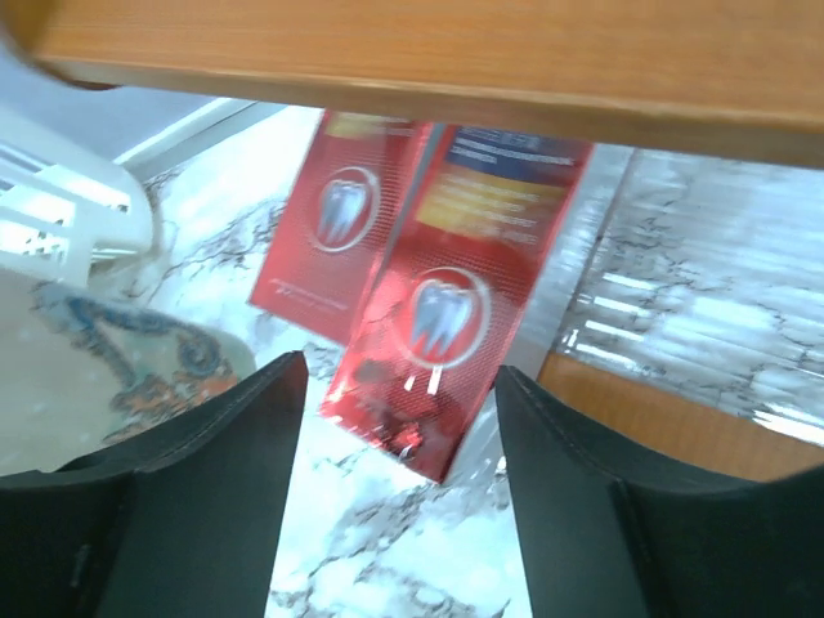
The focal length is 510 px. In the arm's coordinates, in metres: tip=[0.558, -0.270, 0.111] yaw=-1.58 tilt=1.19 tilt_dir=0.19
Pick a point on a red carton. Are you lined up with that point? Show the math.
Red carton: pixel (442, 314)
Going straight down, the gripper lands at: (420, 386)
Error right in the picture ≈ 0.009 m
Error up in the picture ≈ 0.023 m
Picture right, in the arm's axes = (cos(yaw), sin(yaw)) = (cos(-1.58), sin(-1.58)) = (-0.009, -1.000)
Picture up, in the arm's axes = (-sin(yaw), cos(yaw)) = (1.000, -0.009)
Move = error right · picture right + error up · picture up = 0.009 · (-0.009, -1.000) + 0.023 · (1.000, -0.009) = (0.023, -0.009) m
Target = tip + move = (0.558, -0.270) + (0.023, -0.009) = (0.581, -0.279) m
Length of the move = √(0.023² + (-0.009)²) = 0.025 m
Lined up (within 0.02 m)? 0.025 ≥ 0.02, so no
